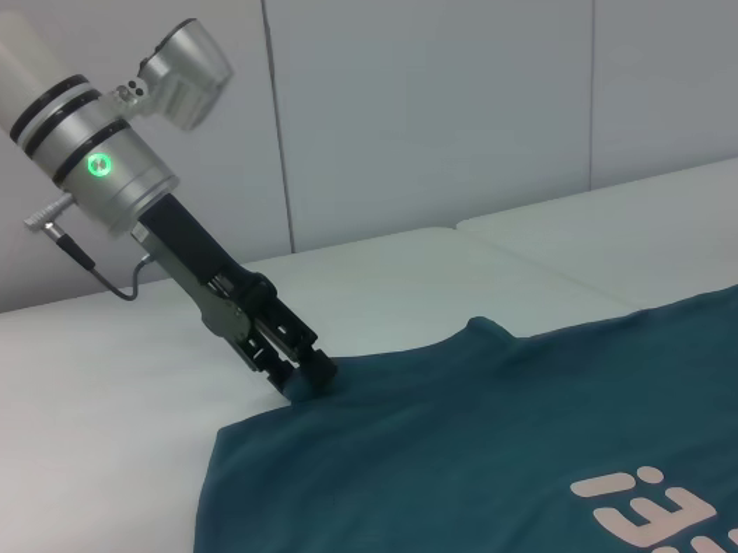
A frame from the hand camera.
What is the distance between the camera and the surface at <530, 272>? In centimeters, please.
78.2 centimeters

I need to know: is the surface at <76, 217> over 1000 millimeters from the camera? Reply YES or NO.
NO

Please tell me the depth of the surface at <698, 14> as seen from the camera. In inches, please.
40.5 inches

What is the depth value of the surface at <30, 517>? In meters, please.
0.473 meters

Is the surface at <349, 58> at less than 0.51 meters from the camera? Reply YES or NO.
NO

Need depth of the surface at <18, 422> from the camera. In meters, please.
0.582 meters

